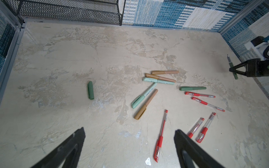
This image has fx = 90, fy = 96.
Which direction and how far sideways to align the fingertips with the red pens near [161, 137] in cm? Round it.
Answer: 10 cm right.
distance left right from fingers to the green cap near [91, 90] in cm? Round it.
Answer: 12 cm left.
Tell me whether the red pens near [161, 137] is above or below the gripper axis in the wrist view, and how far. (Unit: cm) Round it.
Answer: 19 cm down.
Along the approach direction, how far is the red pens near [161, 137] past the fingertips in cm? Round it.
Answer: Approximately 13 cm.
